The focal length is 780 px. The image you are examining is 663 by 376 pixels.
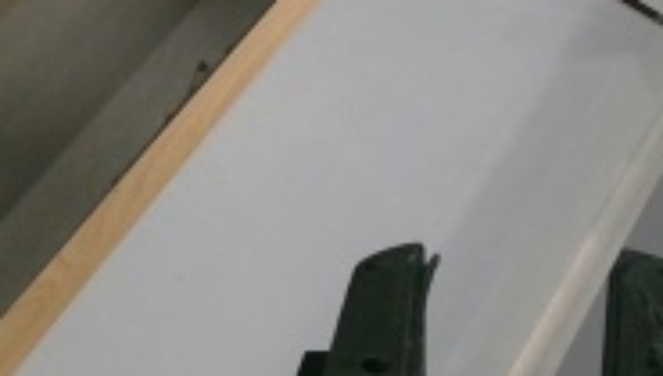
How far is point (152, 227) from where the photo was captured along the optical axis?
46.3cm

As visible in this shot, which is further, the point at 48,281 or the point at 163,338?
the point at 48,281

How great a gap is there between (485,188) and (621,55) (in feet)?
0.34

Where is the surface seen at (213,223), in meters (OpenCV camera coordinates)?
(-0.064, 0.021, 0.444)

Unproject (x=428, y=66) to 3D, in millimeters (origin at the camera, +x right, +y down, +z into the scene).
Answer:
(57, -69, 452)

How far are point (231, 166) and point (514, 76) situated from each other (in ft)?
0.56

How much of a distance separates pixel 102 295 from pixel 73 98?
1.43 metres

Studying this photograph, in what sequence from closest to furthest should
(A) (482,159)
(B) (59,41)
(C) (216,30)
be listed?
(A) (482,159) → (C) (216,30) → (B) (59,41)

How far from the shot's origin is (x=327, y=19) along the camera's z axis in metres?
0.52

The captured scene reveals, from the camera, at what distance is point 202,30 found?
1.75 meters

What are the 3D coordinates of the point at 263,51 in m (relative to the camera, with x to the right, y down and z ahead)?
(-0.045, -0.093, 0.562)

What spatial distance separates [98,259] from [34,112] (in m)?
1.43

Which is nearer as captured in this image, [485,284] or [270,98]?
[485,284]

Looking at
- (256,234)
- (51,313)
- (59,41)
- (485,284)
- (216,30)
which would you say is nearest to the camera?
(485,284)

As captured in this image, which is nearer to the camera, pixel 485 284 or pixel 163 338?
pixel 485 284

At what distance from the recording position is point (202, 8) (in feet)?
5.90

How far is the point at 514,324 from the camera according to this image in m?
0.33

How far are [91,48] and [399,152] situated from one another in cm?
159.9

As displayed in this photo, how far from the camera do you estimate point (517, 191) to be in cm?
36.9

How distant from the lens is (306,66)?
49.9 centimetres

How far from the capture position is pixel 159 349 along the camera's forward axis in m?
0.40

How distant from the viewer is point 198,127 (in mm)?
538

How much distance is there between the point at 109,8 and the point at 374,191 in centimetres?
170.2
